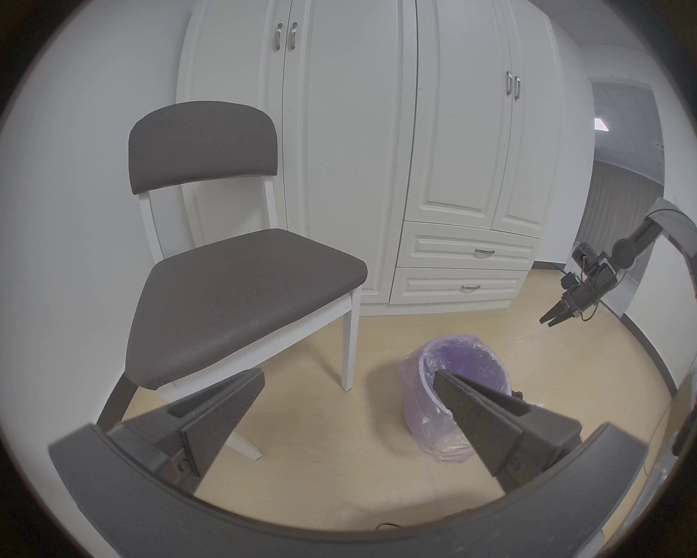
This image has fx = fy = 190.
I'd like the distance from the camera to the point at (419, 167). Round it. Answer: I'd estimate 0.53 m.
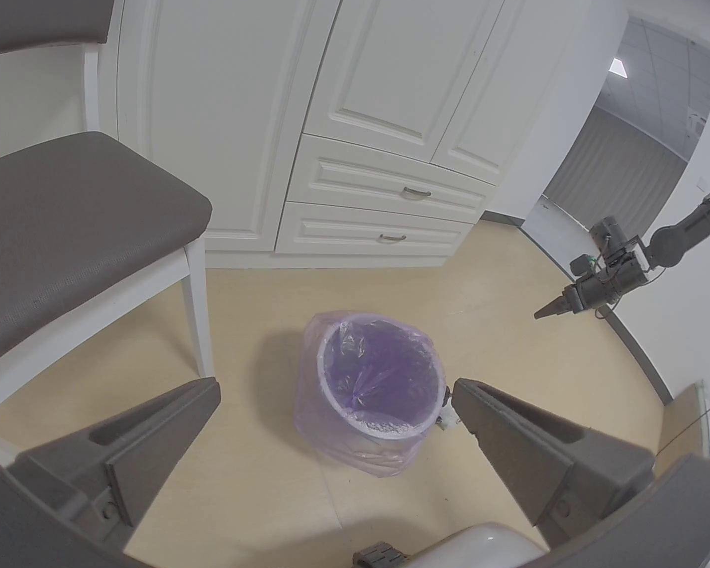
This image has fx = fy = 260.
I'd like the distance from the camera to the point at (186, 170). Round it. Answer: I'd estimate 0.47 m.
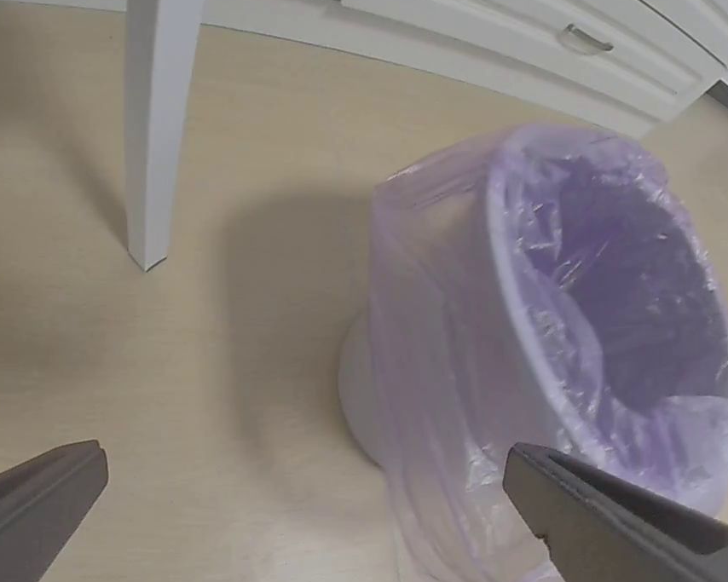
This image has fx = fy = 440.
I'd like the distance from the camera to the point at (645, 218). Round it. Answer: I'd estimate 0.30 m.
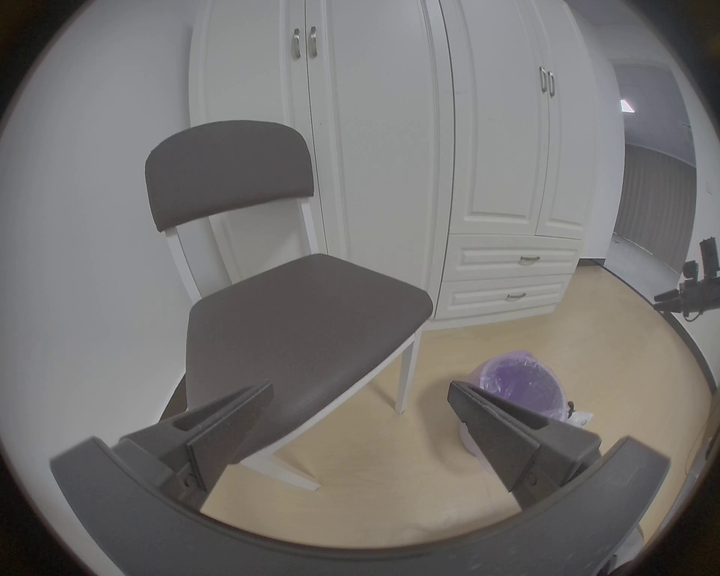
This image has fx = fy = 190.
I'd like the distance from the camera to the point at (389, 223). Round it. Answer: I'd estimate 0.58 m.
